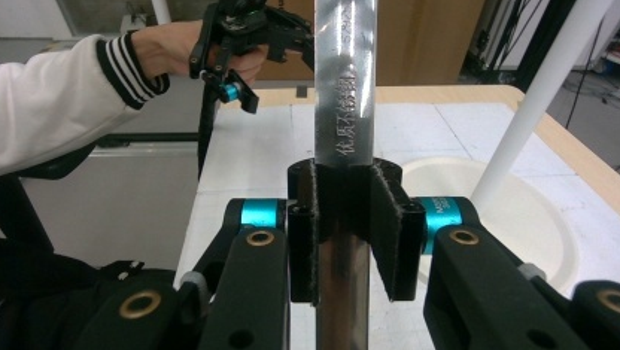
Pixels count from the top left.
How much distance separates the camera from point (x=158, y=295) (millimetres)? roughly 53 mm
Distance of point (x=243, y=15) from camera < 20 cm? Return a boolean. false
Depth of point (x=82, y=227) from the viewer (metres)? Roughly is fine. roughly 1.19 m
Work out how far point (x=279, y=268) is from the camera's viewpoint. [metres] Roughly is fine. roughly 0.06 m
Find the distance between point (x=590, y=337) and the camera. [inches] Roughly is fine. roughly 2 in
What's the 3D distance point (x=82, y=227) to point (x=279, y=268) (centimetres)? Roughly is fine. roughly 142 cm
